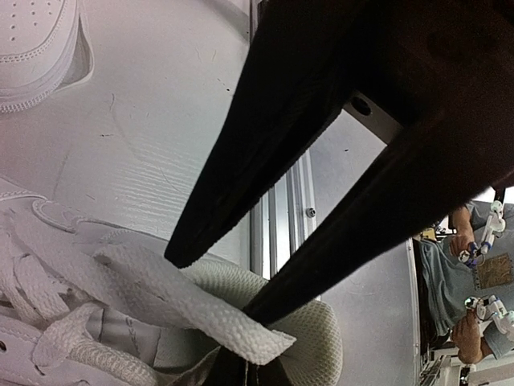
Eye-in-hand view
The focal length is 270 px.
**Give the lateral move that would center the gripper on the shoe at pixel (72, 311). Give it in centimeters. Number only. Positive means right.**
-4.5

